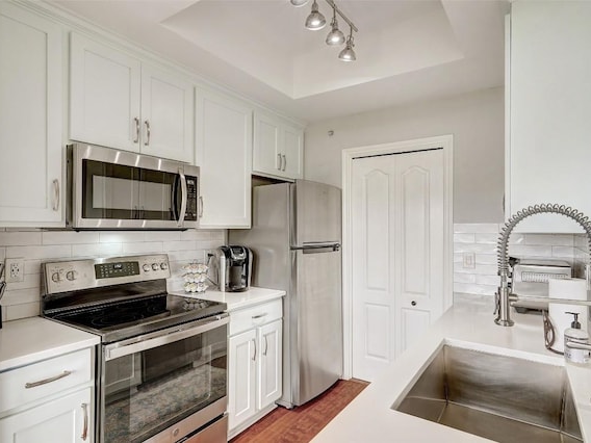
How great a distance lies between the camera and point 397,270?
298 centimetres

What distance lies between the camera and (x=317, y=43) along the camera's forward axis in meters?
2.59

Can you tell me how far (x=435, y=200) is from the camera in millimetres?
2817

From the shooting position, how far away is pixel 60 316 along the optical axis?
182cm

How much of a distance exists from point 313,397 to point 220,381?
1014 mm

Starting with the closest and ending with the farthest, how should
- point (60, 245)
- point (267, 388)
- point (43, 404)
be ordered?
1. point (43, 404)
2. point (60, 245)
3. point (267, 388)

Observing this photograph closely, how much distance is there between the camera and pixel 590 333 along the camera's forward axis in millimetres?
1309

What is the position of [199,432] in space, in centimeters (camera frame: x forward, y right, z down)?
(195, -52, 115)

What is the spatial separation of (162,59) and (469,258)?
7.97 feet

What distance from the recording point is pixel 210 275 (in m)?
2.74

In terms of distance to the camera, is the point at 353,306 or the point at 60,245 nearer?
the point at 60,245

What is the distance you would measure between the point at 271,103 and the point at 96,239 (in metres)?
1.64

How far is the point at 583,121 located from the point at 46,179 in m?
2.26

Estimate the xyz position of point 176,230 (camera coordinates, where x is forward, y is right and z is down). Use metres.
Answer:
(2.29, -0.76, 0.06)

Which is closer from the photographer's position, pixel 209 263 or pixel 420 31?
pixel 420 31

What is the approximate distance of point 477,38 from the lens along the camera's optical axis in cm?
189

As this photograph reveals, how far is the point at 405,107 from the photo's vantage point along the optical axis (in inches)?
116

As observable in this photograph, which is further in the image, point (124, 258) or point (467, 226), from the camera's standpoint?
point (467, 226)

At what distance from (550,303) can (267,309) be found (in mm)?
1723

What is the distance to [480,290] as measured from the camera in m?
2.56

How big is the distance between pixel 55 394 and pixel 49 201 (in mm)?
825

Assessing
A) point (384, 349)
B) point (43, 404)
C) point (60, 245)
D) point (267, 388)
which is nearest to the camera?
point (43, 404)

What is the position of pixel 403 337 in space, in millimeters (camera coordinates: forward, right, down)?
(2947, 881, 950)
